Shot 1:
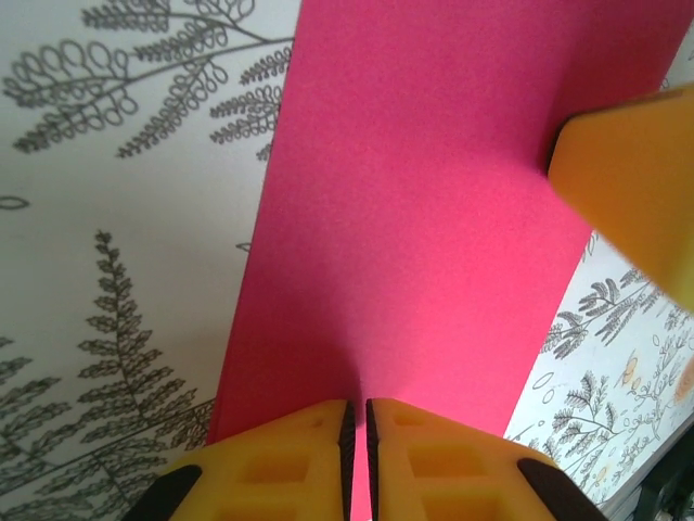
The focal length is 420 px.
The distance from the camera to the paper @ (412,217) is 3.3 in.
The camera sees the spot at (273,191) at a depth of 2.7 in.
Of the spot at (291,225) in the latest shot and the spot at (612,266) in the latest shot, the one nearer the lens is the spot at (291,225) in the latest shot.
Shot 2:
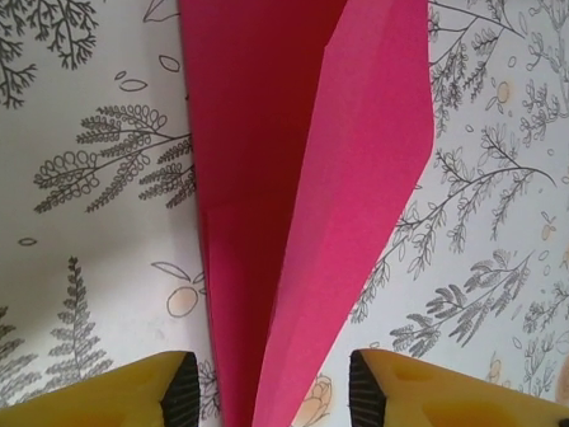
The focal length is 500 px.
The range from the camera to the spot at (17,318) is 3.9 in.
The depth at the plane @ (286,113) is 5.2 in.
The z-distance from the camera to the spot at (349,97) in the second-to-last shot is 2.7 in.
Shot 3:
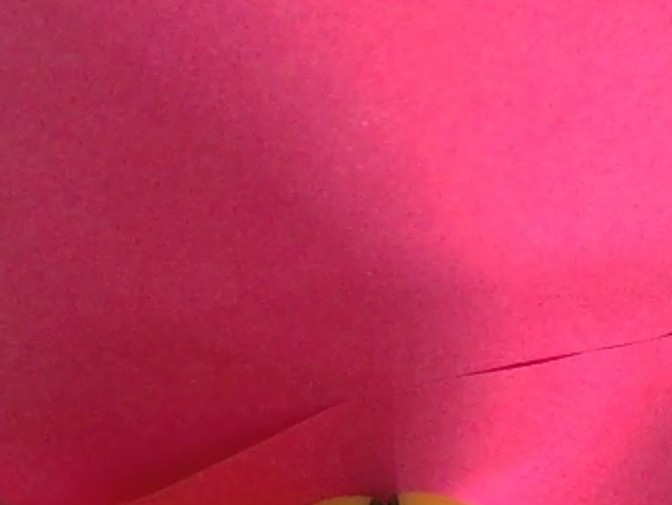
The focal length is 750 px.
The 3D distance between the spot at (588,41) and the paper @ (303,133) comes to 1.4 in.
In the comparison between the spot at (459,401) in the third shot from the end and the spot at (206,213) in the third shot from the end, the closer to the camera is the spot at (206,213) in the third shot from the end.
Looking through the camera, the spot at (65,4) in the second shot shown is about 3.7 in away.
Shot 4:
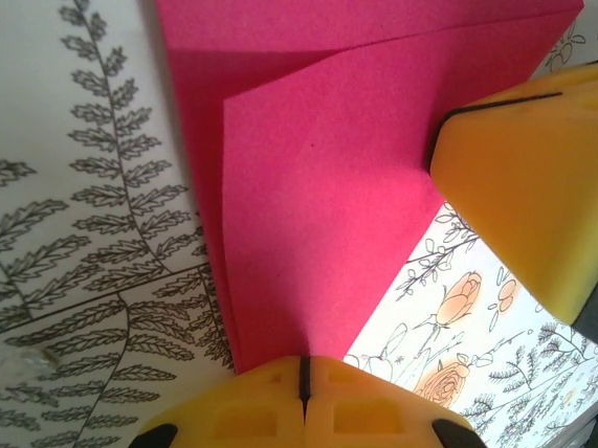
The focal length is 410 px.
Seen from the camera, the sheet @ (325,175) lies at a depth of 3.0 in.
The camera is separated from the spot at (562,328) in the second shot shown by 11.7 in.
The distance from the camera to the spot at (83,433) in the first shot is 2.5 in.
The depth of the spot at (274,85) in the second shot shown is 5.1 in.
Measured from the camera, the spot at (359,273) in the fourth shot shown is 3.6 in away.
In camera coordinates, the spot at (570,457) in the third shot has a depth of 4.2 in.
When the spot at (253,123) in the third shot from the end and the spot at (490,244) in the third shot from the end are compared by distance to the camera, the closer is the spot at (253,123) in the third shot from the end.
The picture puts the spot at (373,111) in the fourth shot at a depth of 3.0 in.
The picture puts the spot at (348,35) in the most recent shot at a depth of 2.7 in.
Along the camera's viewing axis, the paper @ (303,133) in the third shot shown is 2.8 in out.
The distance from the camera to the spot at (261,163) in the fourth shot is 2.6 in.
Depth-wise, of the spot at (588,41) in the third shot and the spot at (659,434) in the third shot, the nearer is the spot at (588,41) in the third shot.
